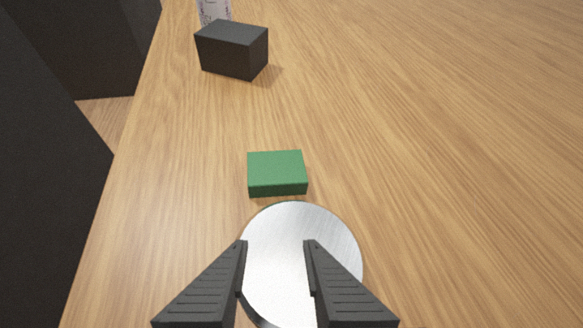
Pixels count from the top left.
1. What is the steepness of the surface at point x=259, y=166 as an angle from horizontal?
Roughly 0°
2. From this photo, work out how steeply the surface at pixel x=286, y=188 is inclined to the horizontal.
Roughly 90°
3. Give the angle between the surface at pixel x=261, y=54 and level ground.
Roughly 90°
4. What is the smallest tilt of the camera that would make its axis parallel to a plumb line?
Roughly 40°
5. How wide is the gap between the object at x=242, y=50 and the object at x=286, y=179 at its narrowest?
Roughly 15.0 cm
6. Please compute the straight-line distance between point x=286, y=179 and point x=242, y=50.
Roughly 19.5 cm
